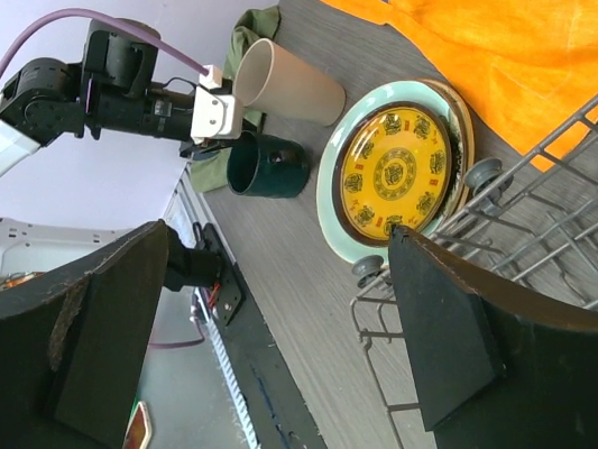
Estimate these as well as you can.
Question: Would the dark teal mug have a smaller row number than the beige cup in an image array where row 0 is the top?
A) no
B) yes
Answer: A) no

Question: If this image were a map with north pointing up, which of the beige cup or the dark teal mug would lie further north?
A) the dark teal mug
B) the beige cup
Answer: B) the beige cup

